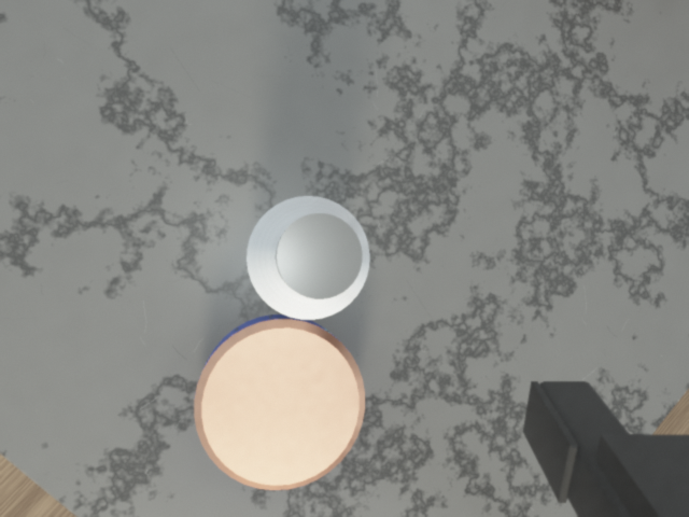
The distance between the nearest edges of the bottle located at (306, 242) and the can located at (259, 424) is 0.2 in.
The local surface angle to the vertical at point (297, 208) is 29 deg.
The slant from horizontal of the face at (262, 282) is 61 deg.
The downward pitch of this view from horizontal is 80 deg.
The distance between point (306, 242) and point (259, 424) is 4.6 in.
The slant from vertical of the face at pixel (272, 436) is 90 deg.
